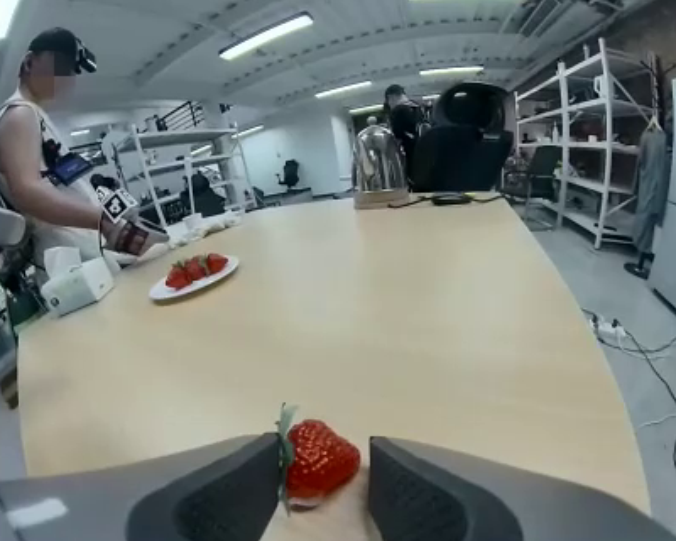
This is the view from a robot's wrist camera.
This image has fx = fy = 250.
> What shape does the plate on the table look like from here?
The plate looks like an oval from this angle.
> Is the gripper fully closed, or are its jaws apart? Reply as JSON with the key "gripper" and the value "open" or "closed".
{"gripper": "open"}
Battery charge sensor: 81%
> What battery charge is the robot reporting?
81%
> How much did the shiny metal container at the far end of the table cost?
I can't tell its price from a photo.
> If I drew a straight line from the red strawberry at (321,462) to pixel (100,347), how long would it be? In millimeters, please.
325 millimeters
